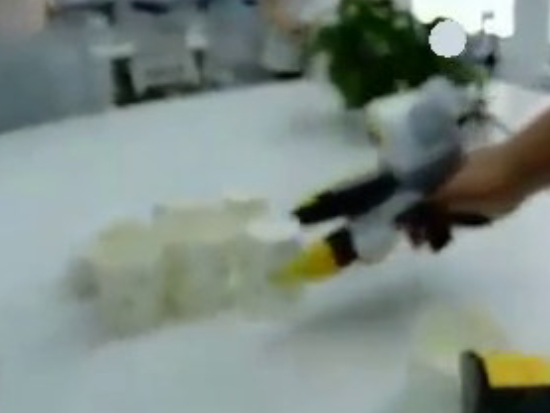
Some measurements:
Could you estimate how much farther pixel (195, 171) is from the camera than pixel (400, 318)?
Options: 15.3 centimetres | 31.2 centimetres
31.2 centimetres

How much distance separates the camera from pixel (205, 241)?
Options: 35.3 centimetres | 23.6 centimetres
35.3 centimetres

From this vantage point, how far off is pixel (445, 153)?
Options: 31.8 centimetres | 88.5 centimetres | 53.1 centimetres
31.8 centimetres

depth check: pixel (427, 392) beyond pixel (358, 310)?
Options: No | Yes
No

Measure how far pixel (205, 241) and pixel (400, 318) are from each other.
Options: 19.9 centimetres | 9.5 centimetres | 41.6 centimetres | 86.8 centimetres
19.9 centimetres

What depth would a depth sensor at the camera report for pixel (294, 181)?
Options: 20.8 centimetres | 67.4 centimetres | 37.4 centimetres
67.4 centimetres

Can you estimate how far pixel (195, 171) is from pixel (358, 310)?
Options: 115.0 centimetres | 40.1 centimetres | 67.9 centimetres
40.1 centimetres

